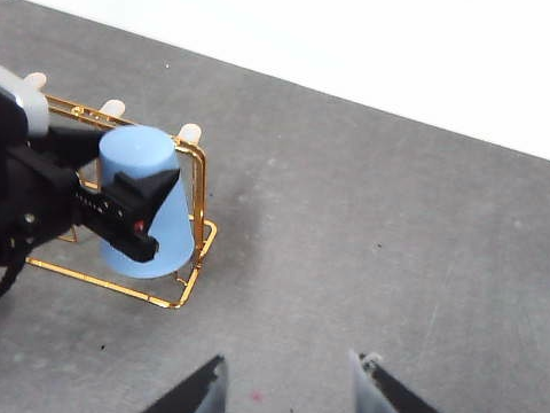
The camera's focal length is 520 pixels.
<question>How far should the end effector advance along its axis to be level with the rack at (170, 302)? A rough figure will do.</question>
<answer>about 38 cm</answer>
<question>am i left of the rack at (170, 302)
Return a boolean.</question>
<answer>false</answer>
